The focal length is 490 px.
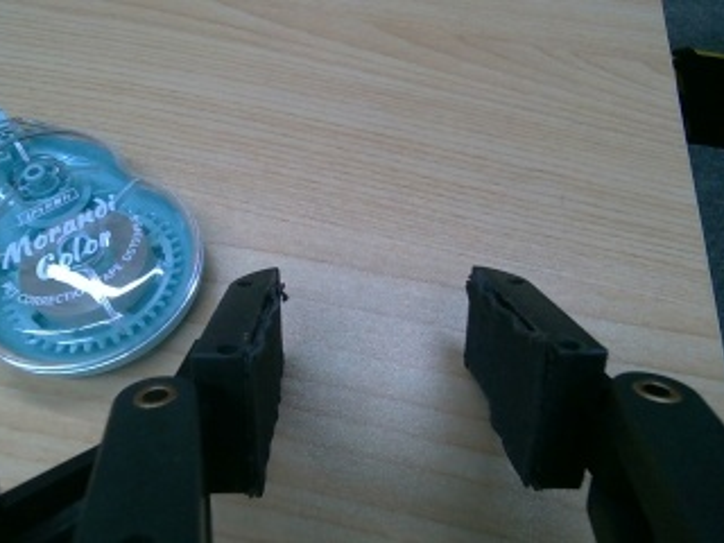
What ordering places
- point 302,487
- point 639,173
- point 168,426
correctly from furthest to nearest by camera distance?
point 639,173 → point 302,487 → point 168,426

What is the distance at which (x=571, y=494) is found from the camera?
10.1 centimetres

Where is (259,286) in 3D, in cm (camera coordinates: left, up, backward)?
(1.9, -0.3, -8.7)

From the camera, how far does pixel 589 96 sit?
0.543 ft

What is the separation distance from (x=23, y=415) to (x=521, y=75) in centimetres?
17.4

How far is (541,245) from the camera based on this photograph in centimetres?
13.3

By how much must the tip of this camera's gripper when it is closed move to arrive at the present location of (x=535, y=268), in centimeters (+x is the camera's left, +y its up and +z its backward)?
(-4.2, 0.7, -1.6)

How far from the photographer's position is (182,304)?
0.11 m

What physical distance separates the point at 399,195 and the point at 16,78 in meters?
0.14

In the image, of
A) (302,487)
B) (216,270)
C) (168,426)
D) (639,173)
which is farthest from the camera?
(639,173)

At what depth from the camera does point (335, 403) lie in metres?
0.11

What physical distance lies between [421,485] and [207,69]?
0.14 m

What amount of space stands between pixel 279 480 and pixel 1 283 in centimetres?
7.4

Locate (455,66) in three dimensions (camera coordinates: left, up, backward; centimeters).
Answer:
(-3.2, 7.0, -17.1)

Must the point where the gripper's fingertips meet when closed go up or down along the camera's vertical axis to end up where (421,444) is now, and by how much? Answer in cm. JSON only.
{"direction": "down", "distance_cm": 3.0}

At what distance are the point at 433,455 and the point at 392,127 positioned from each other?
0.318 feet

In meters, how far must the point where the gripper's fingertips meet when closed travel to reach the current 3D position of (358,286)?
0.01

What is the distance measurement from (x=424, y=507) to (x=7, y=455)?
0.09 meters

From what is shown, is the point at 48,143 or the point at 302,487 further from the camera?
the point at 48,143

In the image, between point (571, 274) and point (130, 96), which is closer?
point (571, 274)

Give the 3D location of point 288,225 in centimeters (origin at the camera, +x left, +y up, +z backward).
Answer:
(2.0, 1.3, -13.2)

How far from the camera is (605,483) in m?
0.07

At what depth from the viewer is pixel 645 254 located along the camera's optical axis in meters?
0.13

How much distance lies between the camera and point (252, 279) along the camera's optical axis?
9.1 cm

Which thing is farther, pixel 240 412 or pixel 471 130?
pixel 471 130

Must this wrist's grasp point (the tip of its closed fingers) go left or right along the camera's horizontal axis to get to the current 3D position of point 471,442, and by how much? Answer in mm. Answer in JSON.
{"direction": "right", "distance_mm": 21}

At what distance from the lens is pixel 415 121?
0.15 m
